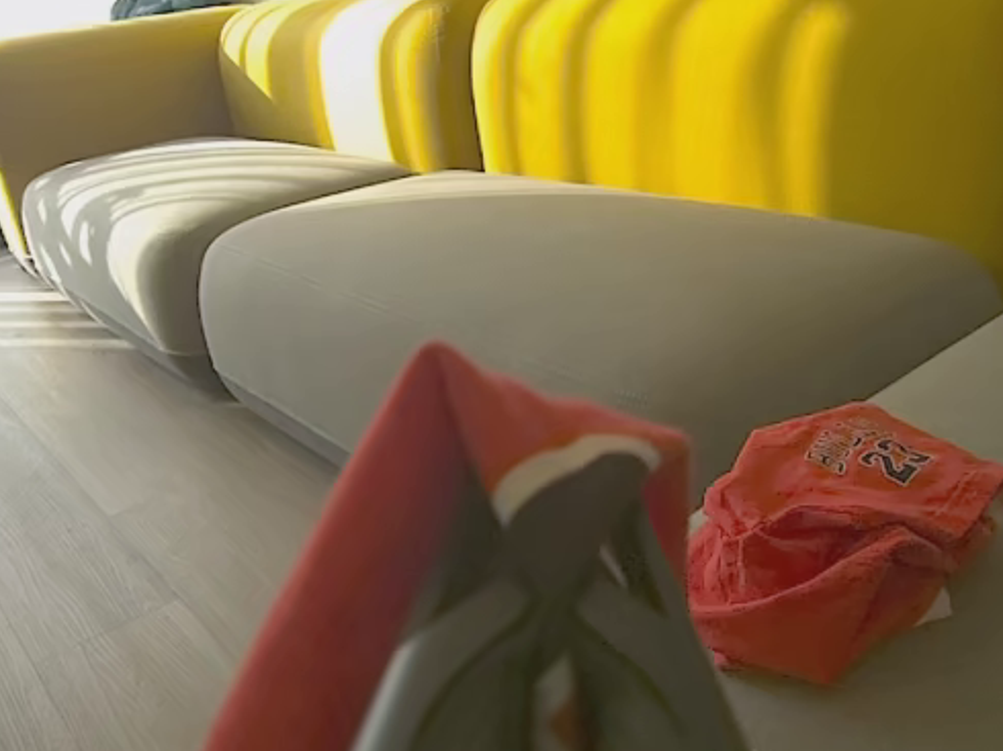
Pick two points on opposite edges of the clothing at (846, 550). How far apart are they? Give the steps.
True size ≈ 12.5 cm
Edge pixels: (731, 470), (932, 610)
Size in pixels = √((932 − 731)² + (610 − 470)²) = 245 px
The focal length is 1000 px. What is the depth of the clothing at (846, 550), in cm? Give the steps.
Distance from the camera = focal length × true size ÷ size in pixels = 1000 × 12.5 ÷ 245 = 51.0 cm
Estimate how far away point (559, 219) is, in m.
1.321
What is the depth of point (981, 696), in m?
0.482
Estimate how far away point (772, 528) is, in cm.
51.6
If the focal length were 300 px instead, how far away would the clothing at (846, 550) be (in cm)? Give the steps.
Distance from the camera = focal length × true size ÷ size in pixels = 300 × 12.5 ÷ 245 = 15.3 cm
